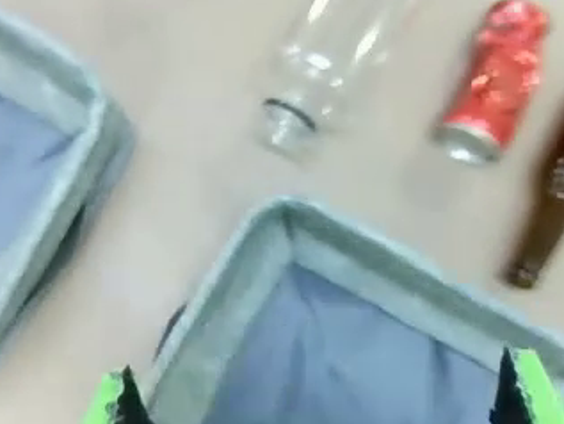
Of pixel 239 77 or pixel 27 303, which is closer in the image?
pixel 27 303

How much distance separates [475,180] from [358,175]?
94 millimetres

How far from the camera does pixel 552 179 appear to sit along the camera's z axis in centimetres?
46.3

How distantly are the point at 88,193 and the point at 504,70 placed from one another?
0.306 meters

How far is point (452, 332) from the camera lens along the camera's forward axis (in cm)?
44.6

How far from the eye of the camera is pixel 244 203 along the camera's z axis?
46.2 centimetres

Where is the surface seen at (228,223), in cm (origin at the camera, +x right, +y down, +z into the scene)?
(-3.8, 0.8, 45.8)

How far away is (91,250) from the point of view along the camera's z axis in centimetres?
44.3

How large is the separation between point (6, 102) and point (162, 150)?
12.5 centimetres

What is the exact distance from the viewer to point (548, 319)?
1.564 feet

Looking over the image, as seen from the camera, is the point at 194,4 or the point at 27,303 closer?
the point at 27,303

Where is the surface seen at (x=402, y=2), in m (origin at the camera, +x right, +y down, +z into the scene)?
(0.097, -0.169, 0.499)

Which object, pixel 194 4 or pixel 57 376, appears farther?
pixel 194 4

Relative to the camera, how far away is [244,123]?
1.541 feet

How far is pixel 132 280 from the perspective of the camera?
17.49 inches

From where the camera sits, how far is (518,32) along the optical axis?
0.457m

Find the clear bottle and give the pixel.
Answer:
(346, 16)

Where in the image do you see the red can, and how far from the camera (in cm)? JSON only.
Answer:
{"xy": [497, 79], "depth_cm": 44.9}

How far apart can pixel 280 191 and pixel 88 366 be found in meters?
0.185
